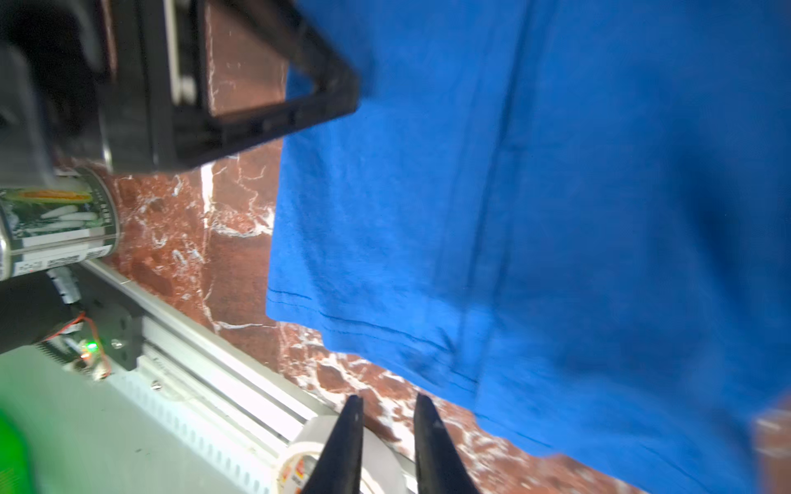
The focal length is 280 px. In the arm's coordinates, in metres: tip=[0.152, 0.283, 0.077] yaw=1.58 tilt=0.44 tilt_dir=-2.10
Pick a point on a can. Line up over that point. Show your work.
Can: at (59, 225)
Spot straight below the gripper: (426, 318)
Offset right in the picture ≈ -0.265 m
Offset up in the picture ≈ 0.037 m
Picture right, in the arm's axes = (cos(yaw), sin(yaw)) = (cos(1.58), sin(1.58)) = (-0.009, 1.000)
Picture up, in the arm's axes = (-sin(yaw), cos(yaw)) = (-1.000, -0.009)
Move = offset right × picture right + offset up × picture up = -0.265 × (-0.009, 1.000) + 0.037 × (-1.000, -0.009) = (-0.035, -0.265) m
Target = tip + move = (0.152, 0.283) + (-0.035, -0.265) = (0.117, 0.018) m
Length of the move = √((-0.035)² + (-0.265)²) = 0.267 m
Lined up to begin with (within 0.02 m)? 0.267 ≥ 0.02, so no
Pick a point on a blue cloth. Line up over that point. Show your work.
Blue cloth: at (531, 239)
Spot straight below the gripper: (426, 318)
Offset right in the picture ≈ 0.046 m
Offset up in the picture ≈ 0.045 m
Picture right, in the arm's axes = (cos(yaw), sin(yaw)) = (cos(1.58), sin(1.58)) = (-0.009, 1.000)
Picture up, in the arm's axes = (-sin(yaw), cos(yaw)) = (-1.000, -0.009)
Move = offset right × picture right + offset up × picture up = 0.046 × (-0.009, 1.000) + 0.045 × (-1.000, -0.009) = (-0.045, 0.046) m
Target = tip + move = (0.152, 0.283) + (-0.045, 0.046) = (0.107, 0.329) m
Length of the move = √((-0.045)² + 0.046²) = 0.064 m
Lined up to begin with (within 0.02 m)? 0.064 ≥ 0.02, so no
